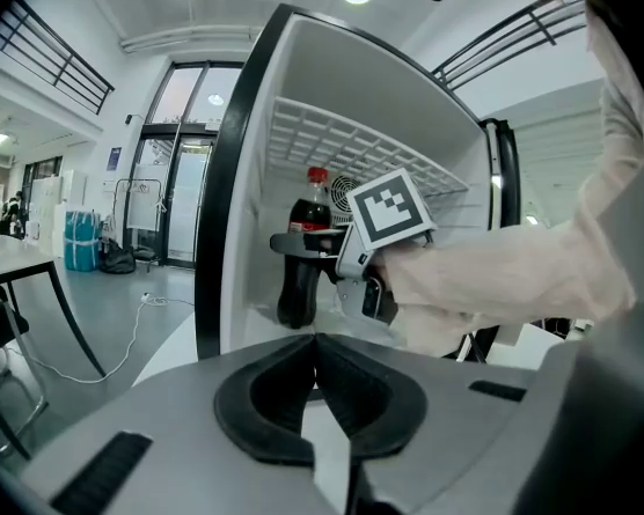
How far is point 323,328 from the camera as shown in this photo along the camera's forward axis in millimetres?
288

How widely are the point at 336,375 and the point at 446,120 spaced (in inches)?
15.61

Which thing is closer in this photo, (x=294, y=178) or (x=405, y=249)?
(x=405, y=249)

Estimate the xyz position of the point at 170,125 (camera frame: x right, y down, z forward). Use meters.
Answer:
(-2.866, -2.523, 2.153)

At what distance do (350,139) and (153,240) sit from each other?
390.7 centimetres

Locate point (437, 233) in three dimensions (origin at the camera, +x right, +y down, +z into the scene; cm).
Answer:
(24.7, -5.1, 33.6)

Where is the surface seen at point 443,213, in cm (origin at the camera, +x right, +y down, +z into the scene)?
(25.5, -9.1, 32.3)

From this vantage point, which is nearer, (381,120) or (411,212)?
(411,212)

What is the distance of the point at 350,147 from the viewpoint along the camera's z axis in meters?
0.230

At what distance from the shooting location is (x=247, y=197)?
131 mm

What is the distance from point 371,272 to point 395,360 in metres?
0.106

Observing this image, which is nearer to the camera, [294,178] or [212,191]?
[212,191]

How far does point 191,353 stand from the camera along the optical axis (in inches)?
8.46

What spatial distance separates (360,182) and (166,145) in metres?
4.032

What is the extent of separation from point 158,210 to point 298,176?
363.4 centimetres

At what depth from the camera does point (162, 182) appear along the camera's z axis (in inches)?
91.90

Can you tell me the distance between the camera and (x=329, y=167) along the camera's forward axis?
31.0cm

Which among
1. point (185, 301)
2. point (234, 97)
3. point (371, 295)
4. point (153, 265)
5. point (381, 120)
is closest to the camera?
point (234, 97)

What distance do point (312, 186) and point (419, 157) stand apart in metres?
0.165

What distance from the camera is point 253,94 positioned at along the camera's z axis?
0.106 m

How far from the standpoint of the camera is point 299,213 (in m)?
0.239

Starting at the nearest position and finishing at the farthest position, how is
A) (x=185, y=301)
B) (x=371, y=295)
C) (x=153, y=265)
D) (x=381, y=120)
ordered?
(x=371, y=295), (x=381, y=120), (x=185, y=301), (x=153, y=265)

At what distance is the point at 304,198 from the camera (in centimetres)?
24.8
